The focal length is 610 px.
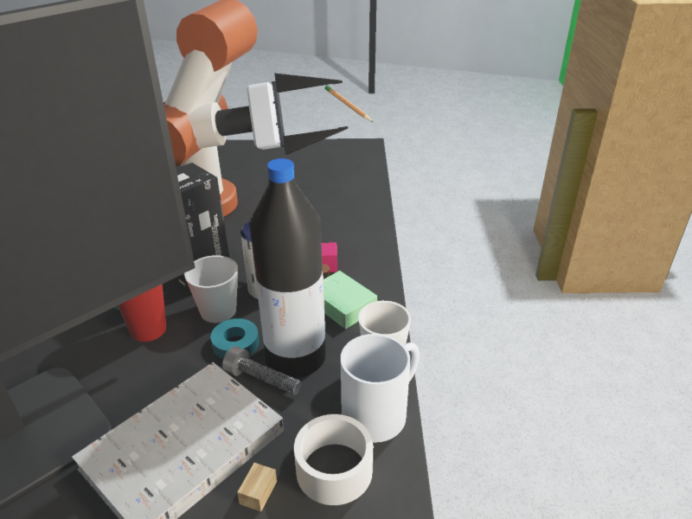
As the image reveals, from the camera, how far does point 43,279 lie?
703 mm

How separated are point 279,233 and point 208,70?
1.328 ft

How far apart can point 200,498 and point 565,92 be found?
179.8 centimetres

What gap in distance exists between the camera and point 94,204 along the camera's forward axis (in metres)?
0.706

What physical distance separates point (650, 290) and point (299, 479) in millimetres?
1752

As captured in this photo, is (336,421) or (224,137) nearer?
(336,421)

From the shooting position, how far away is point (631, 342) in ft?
6.210

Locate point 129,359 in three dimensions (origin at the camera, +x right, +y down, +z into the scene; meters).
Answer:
(-0.315, 0.145, 0.892)

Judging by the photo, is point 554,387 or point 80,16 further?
point 554,387

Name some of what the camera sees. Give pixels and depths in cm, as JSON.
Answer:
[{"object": "bottle", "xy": [289, 274], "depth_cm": 75.2}, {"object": "bolt", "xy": [243, 363], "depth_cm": 84.8}]

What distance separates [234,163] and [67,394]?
2.280ft

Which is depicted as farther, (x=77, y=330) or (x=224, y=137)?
(x=224, y=137)

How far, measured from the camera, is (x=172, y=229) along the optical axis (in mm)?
797

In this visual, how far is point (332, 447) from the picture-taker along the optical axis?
30.16 inches

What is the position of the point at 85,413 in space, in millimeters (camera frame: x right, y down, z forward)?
(-341, 201, 800)

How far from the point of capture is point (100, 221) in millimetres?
720

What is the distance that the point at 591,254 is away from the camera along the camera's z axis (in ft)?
6.519

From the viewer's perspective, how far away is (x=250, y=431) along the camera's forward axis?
2.478 ft
